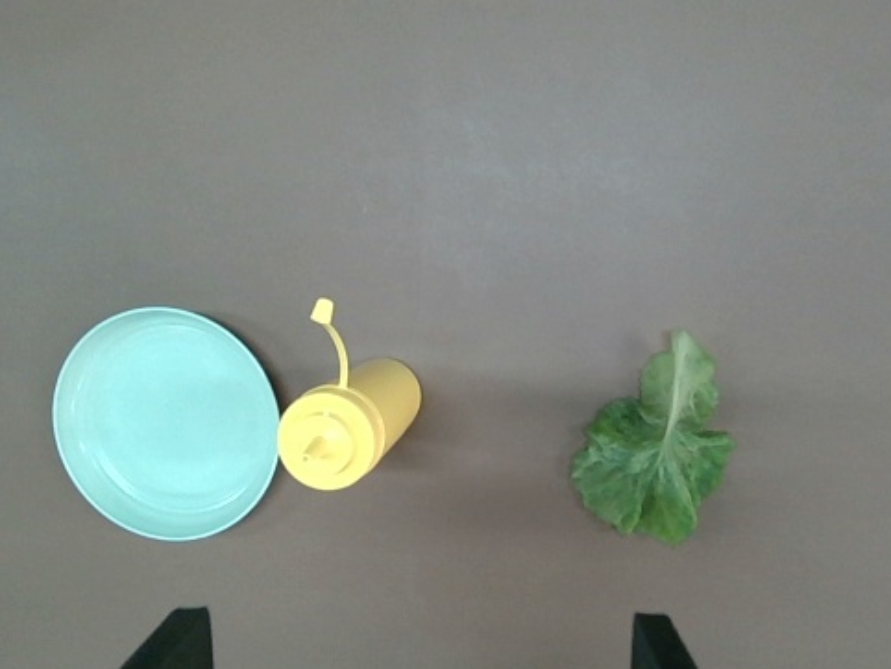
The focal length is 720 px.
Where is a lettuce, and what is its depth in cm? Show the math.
Pixel: (657, 457)
Endpoints: (615, 527), (708, 354)
Apparent size = √((708 − 615)² + (527 − 354)²) = 196 px
Actual size ≈ 15.6 cm
Distance = focal length × actual size ÷ apparent size = 720 × 15.6 ÷ 196 = 57.3 cm
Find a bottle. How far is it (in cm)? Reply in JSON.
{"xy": [350, 427], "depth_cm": 42.9}
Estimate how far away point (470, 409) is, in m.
0.590
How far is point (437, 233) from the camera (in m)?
0.572
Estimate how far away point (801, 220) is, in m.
0.544
